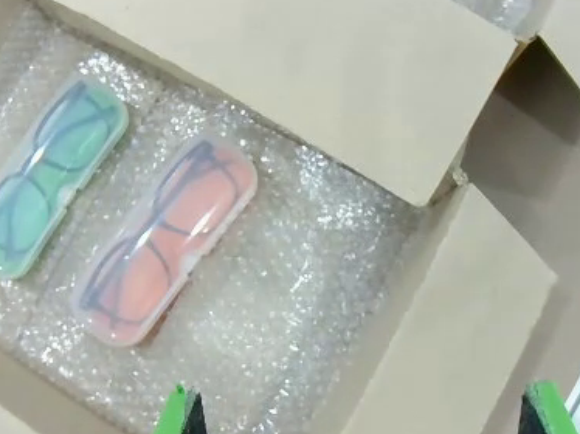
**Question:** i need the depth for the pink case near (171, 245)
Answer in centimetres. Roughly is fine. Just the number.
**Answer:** 39

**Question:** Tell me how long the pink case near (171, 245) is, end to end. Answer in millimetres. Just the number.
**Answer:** 173

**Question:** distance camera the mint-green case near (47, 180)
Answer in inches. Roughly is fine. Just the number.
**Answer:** 15

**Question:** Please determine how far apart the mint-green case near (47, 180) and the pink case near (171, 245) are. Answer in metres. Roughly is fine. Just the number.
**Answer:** 0.12

